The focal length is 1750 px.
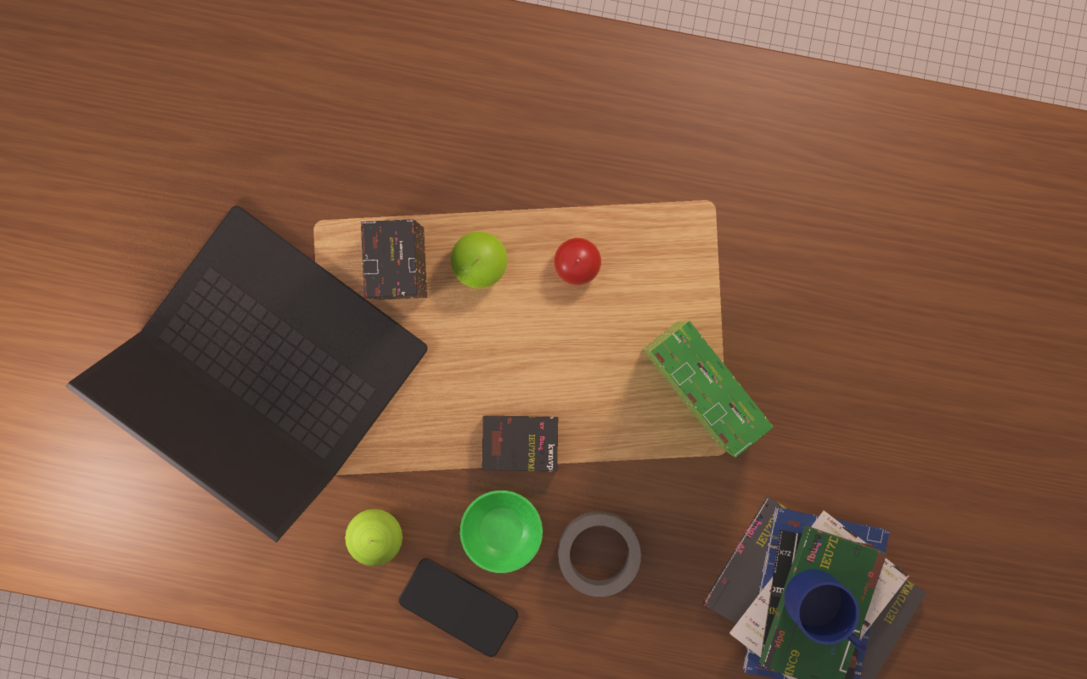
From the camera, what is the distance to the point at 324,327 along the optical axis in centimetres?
224.3

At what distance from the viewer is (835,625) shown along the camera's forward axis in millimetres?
2120

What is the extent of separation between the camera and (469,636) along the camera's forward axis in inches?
88.54

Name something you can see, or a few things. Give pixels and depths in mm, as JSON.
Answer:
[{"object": "box", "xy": [393, 260], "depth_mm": 2082}]

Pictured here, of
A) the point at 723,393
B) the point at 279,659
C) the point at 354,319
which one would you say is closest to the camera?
the point at 723,393

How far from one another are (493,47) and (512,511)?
1.956 feet

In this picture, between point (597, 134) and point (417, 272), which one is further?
point (597, 134)

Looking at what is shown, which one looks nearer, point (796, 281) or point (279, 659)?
point (796, 281)

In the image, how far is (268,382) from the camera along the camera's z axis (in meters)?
2.243

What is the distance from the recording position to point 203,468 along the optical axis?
2.091 metres

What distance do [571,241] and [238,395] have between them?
1.542ft

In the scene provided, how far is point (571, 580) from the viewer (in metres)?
2.208

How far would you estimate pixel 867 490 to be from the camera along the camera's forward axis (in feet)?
7.398

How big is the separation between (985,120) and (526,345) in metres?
0.658

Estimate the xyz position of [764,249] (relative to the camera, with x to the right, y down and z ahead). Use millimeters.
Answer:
(284, -116, 2254)

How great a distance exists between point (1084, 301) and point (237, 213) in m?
1.093

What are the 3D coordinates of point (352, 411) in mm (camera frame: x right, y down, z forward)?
(-245, 92, 2242)

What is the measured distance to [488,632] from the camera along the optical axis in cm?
224.9
